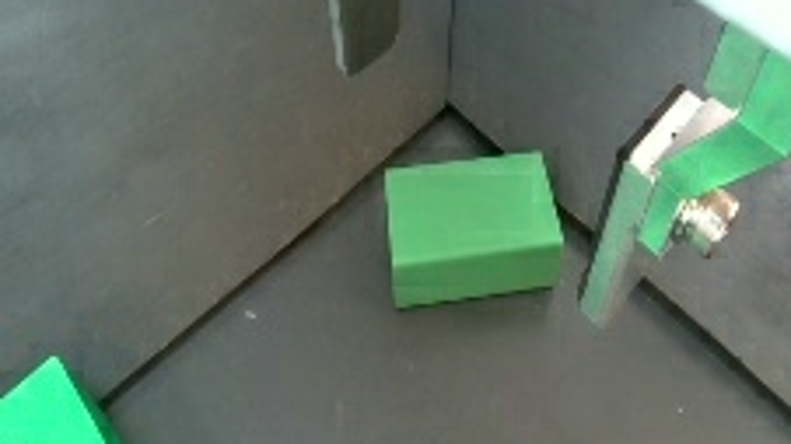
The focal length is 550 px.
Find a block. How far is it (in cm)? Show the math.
Position in the image: (470, 228)
Edge pixels: (390, 239), (557, 219)
Span in pixels = sqrt((557 - 390)**2 + (239 - 219)**2) = 168 px
Physical span ~ 9.9 cm
Depth = focal length * physical span / span in pixels = 550 * 9.9 / 168 = 32.4 cm
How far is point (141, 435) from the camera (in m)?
0.299
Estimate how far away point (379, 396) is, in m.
0.311
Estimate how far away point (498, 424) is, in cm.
30.3
